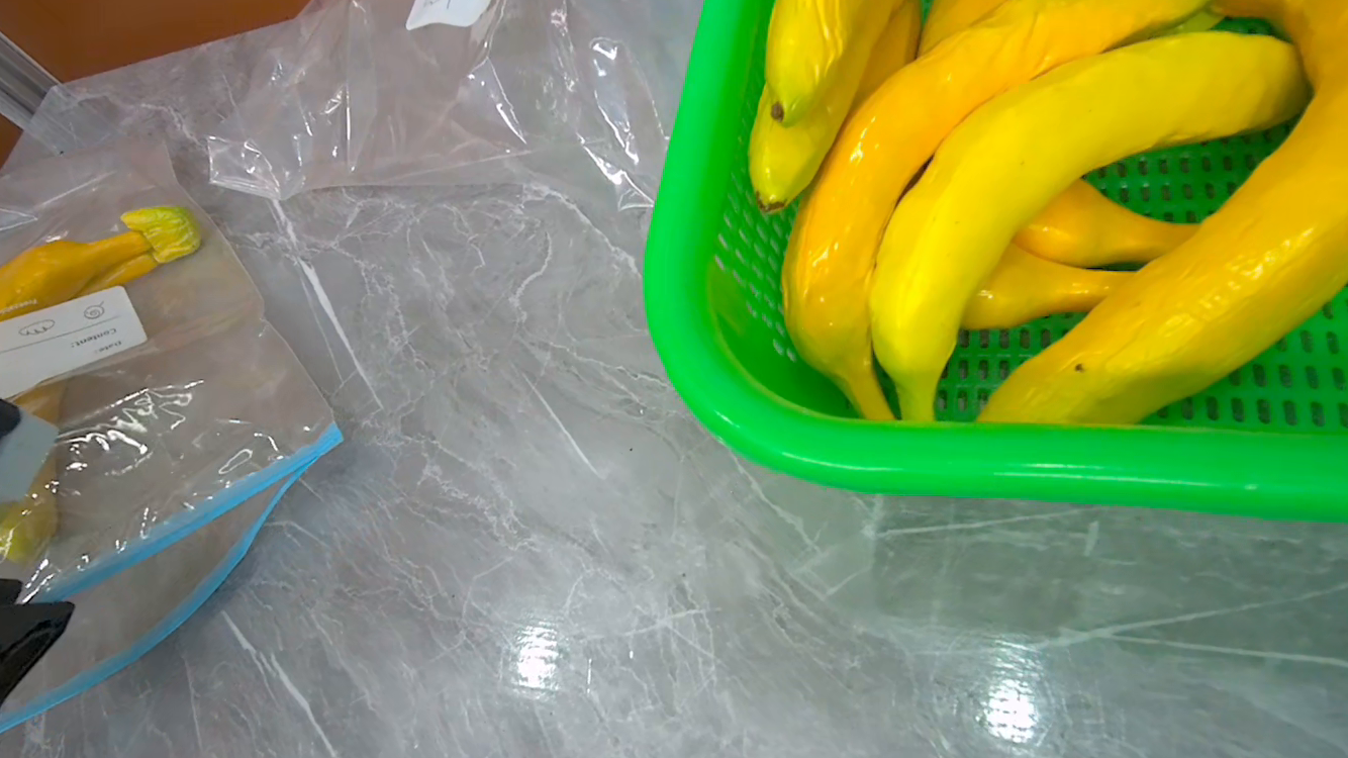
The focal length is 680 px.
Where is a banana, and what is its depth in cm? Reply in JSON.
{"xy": [1189, 87], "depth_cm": 20.9}
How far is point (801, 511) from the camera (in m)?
0.25
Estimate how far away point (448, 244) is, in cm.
37.5
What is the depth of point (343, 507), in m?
0.32
